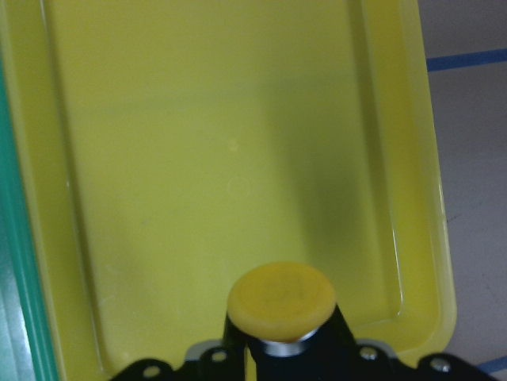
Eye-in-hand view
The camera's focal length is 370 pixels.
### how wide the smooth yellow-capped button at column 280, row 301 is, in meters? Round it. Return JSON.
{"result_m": 0.04}

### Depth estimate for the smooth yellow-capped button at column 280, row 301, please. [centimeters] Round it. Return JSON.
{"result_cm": 14}

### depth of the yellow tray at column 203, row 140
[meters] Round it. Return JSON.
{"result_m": 0.25}

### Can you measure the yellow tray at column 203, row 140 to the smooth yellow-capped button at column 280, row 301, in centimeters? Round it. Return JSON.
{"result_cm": 14}

